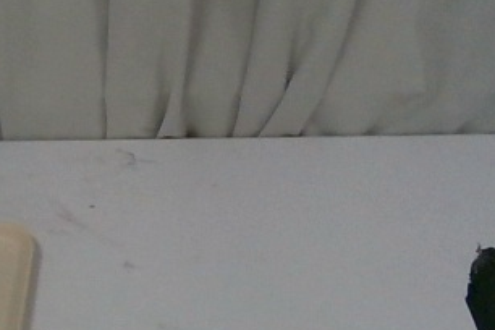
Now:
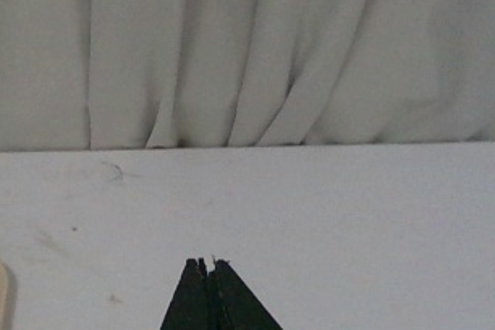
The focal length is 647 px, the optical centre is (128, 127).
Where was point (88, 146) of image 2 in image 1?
[104, 135]
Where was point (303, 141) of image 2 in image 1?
[301, 132]
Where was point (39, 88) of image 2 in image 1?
[61, 80]
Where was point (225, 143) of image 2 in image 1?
[230, 133]
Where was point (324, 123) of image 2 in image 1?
[320, 116]
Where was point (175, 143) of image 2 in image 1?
[183, 133]
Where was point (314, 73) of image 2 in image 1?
[310, 68]
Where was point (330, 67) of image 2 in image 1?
[325, 62]
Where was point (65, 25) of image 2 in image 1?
[85, 22]
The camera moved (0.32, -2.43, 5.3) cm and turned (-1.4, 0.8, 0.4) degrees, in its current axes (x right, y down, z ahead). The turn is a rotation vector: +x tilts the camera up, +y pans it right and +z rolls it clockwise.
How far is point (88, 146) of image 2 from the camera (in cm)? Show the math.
Match in image 1: (104, 135)
Lens distortion: small
Without the rotation = (104, 135) rotated by (1.4, -0.8, -0.4) degrees = (95, 119)
Shift in y = 119 - 146 = -27 px
Pixels from centre = 119 - 127 = -8 px
Depth = (focal length × move down - pixels from centre × move ahead) / shift = (647 × (-2.43) - (-8) × 5.3) / (-27) = (-1572.21 - (-42.4)) / (-27) = -1529.81 / (-27) = 56.7 cm
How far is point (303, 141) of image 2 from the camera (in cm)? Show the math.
Match in image 1: (301, 132)
Lens distortion: small
Without the rotation = (301, 132) rotated by (1.4, -0.8, -0.4) degrees = (291, 115)
Shift in y = 115 - 141 = -26 px
Pixels from centre = 115 - 127 = -12 px
Depth = (focal length × move down - pixels from centre × move ahead) / shift = (647 × (-2.43) - (-12) × 5.3) / (-26) = (-1572.21 - (-63.6)) / (-26) = -1508.61 / (-26) = 58.0 cm
